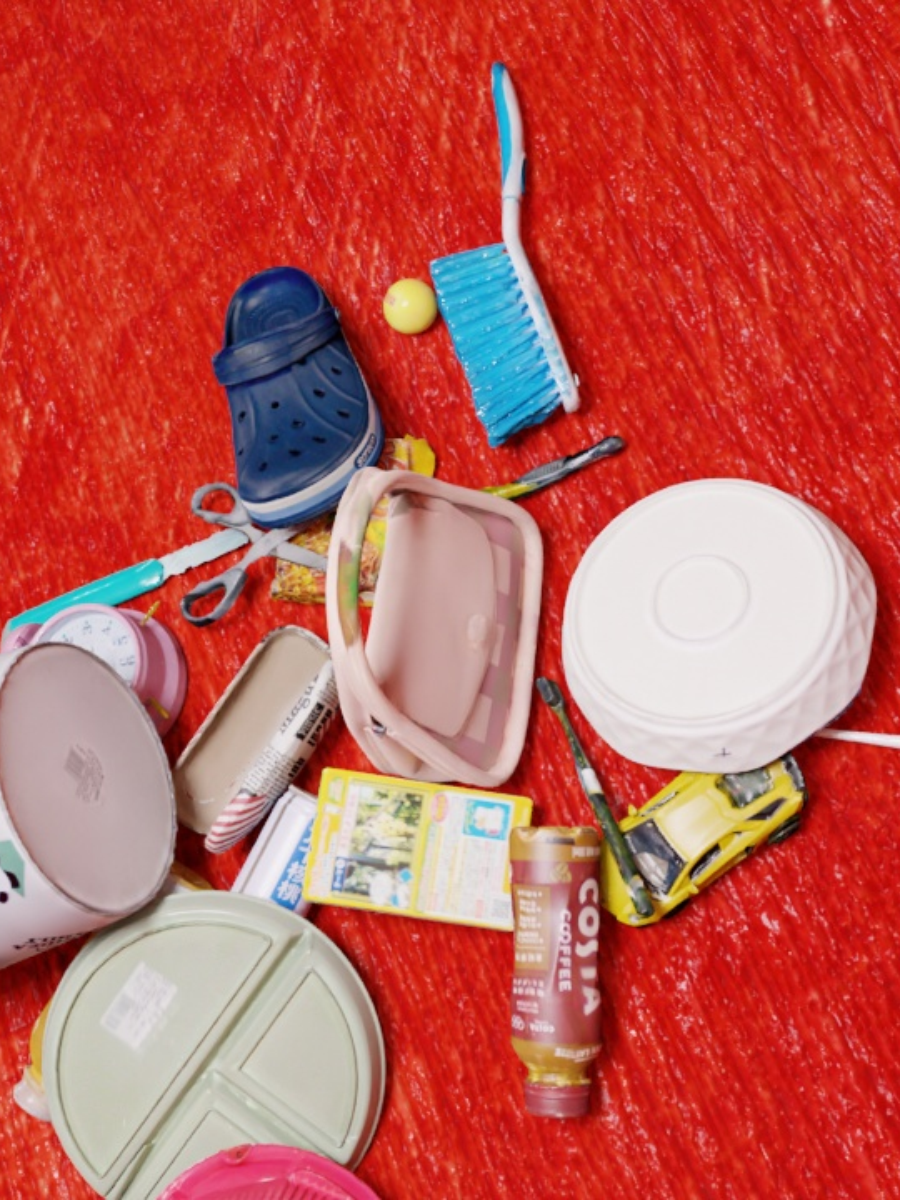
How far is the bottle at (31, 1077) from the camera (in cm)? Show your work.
Opposite edges: (185, 864), (18, 1106)
Actual span across the view ~ 20.1 cm
Span in pixels = sqrt((185 - 18)**2 + (1106 - 864)**2) = 294 px
Focal length ~ 1530 px
Depth = focal length * actual span / span in pixels = 1530 * 20.1 / 294 = 104.6 cm
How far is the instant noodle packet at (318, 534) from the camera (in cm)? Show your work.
Opposite edges: (397, 438), (312, 604)
Actual span across the view ~ 13.5 cm
Span in pixels = sqrt((397 - 312)**2 + (604 - 438)**2) = 186 px
Depth = focal length * actual span / span in pixels = 1530 * 13.5 / 186 = 111.0 cm
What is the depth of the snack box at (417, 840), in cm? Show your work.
Opposite edges: (311, 834), (508, 863)
Actual span across the view ~ 13.0 cm
Span in pixels = sqrt((508 - 311)**2 + (863 - 834)**2) = 199 px
Depth = focal length * actual span / span in pixels = 1530 * 13.0 / 199 = 99.9 cm
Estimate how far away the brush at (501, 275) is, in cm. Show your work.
Opposite edges: (494, 64), (567, 412)
Actual span across the view ~ 26.1 cm
Span in pixels = sqrt((567 - 494)**2 + (412 - 64)**2) = 356 px
Depth = focal length * actual span / span in pixels = 1530 * 26.1 / 356 = 112.2 cm
